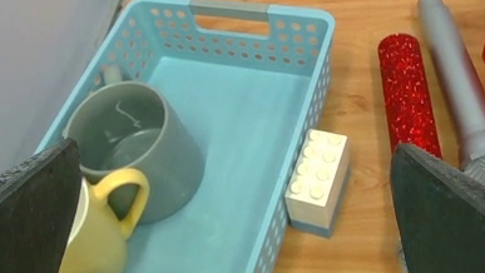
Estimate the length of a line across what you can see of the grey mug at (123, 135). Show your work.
Real size ~ 12.3 cm
Edges: (83, 102), (193, 194)
Apparent size = sqrt((193 - 83)**2 + (194 - 102)**2) = 143 px
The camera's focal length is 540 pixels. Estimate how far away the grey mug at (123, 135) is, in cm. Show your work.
Depth = focal length * real size / apparent size = 540 * 12.3 / 143 = 46.4 cm
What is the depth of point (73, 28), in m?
0.650
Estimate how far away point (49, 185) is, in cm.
12.5
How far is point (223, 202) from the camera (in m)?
0.476
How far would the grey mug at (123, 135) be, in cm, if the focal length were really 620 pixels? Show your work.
Depth = focal length * real size / apparent size = 620 * 12.3 / 143 = 53.3 cm
